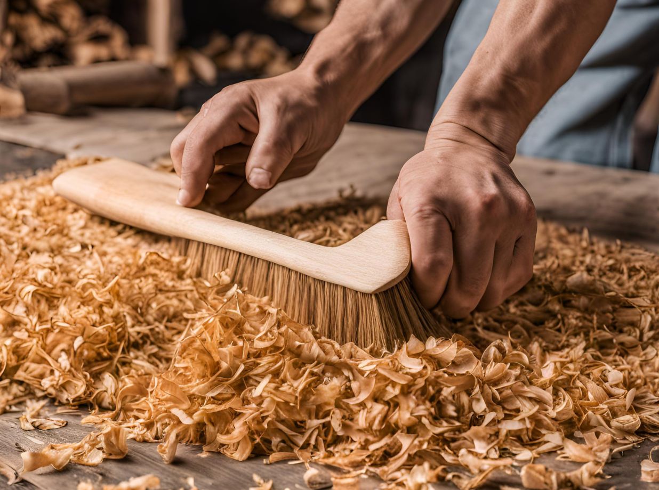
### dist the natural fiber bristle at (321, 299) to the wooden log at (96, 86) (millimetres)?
829

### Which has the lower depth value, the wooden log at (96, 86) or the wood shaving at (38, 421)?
wood shaving

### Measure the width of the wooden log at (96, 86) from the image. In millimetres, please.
57

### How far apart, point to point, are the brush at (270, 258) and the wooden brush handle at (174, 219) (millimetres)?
111

